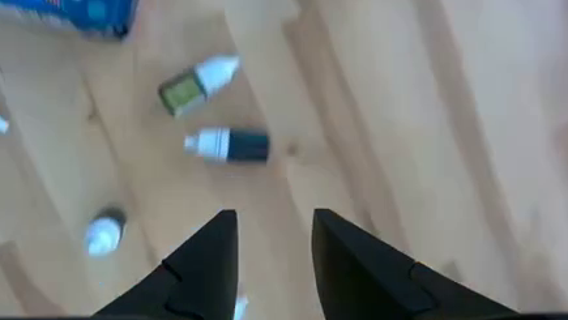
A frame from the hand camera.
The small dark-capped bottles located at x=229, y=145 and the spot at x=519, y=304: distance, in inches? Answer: approx. 9.0 inches
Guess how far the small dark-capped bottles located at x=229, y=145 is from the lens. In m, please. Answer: approx. 0.238 meters
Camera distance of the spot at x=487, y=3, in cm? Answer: approx. 27.9 centimeters
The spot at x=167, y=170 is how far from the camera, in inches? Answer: approx. 9.8 inches
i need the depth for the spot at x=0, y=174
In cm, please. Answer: approx. 22.8 centimeters
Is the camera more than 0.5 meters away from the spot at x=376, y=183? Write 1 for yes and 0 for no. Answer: 0
